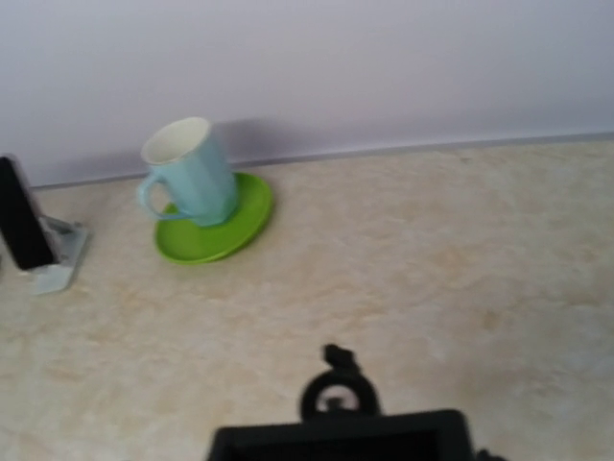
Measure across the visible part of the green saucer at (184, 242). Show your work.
Physical size ≈ 14.5 cm
Edge pixels: (164, 256), (271, 191)
Size in the image = √((271 − 164)² + (256 − 191)²) = 125 px
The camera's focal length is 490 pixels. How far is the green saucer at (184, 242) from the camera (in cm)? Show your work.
Depth = focal length × physical size / size in the image = 490 × 14.5 / 125 = 56.8 cm
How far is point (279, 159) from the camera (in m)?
0.670
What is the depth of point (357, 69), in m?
0.546
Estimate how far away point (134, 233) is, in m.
0.626
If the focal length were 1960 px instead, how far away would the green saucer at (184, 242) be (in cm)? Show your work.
Depth = focal length × physical size / size in the image = 1960 × 14.5 / 125 = 227.4 cm
